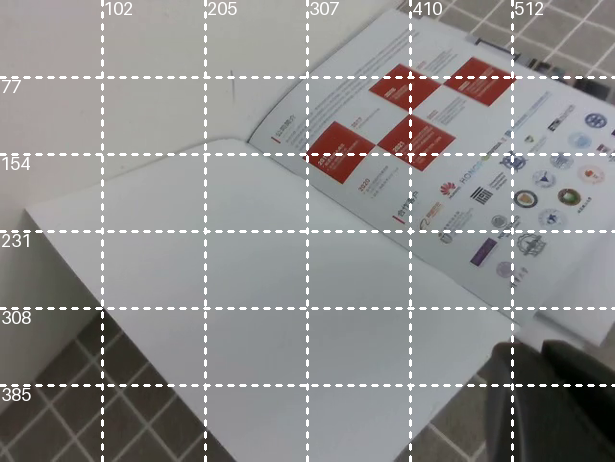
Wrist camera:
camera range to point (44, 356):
21.1 in.
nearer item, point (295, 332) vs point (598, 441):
Point (598, 441).
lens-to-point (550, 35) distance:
21.7 in.
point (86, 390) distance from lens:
20.6 in.
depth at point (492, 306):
16.8 in.
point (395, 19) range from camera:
23.6 in.
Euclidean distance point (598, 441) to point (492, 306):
14.4 in.
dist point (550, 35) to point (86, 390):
21.2 in.
